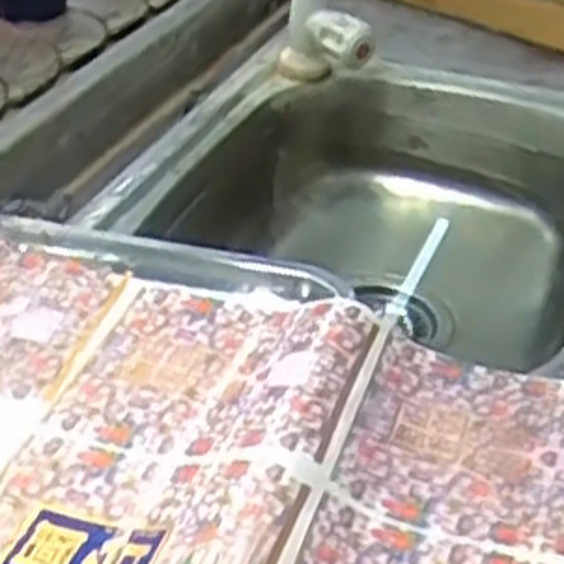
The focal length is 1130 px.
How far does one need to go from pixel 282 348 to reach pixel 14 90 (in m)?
0.372

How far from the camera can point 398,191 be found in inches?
36.25

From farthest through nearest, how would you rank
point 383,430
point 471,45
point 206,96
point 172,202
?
1. point 471,45
2. point 206,96
3. point 172,202
4. point 383,430

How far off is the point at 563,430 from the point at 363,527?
0.129 meters

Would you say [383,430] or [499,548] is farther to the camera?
[383,430]

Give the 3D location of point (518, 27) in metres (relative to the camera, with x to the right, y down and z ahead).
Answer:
(0.230, -0.249, 1.109)

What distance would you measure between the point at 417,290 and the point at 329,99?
239mm

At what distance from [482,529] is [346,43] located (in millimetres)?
537

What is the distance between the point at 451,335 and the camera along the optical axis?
80.7 centimetres

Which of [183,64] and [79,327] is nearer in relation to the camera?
[79,327]

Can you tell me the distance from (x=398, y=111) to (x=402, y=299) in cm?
23.3

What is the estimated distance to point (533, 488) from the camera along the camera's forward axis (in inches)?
20.65

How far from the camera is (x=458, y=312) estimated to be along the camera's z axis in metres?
0.815

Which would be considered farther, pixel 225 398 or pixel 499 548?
pixel 225 398

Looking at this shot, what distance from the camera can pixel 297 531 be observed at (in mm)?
475

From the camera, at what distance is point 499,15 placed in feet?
3.624

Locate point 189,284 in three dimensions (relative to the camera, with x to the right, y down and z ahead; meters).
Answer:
(-0.053, 0.002, 0.648)

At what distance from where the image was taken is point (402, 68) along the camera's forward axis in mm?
1012

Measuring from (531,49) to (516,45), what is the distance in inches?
0.67

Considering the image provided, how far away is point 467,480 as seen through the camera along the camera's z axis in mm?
527

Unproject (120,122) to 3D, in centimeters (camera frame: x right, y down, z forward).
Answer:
(-12.6, -12.4, 87.9)

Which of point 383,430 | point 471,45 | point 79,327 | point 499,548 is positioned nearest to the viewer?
point 499,548

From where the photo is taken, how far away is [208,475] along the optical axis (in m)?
0.504
